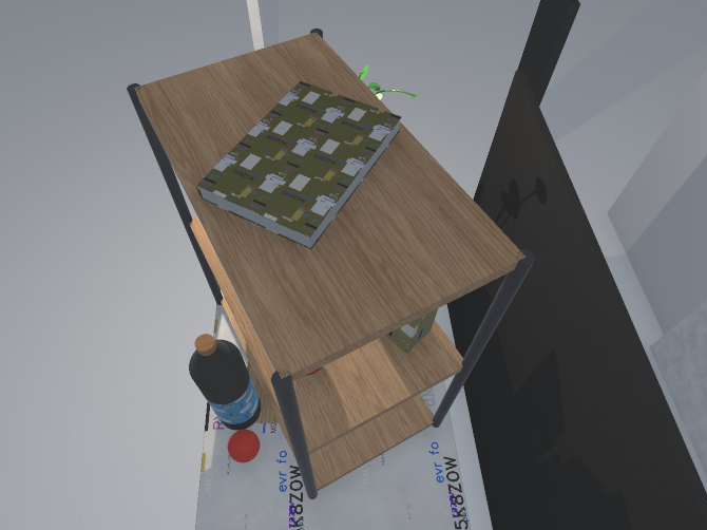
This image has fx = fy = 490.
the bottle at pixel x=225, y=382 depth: 0.775 metres
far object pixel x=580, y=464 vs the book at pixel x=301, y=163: pixel x=580, y=464
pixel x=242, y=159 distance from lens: 0.558 metres
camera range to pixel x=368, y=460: 0.930 metres
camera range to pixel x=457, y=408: 1.904 metres
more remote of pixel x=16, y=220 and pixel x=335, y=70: pixel x=16, y=220
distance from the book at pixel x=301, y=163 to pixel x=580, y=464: 0.925 metres
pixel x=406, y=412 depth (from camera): 0.977 metres
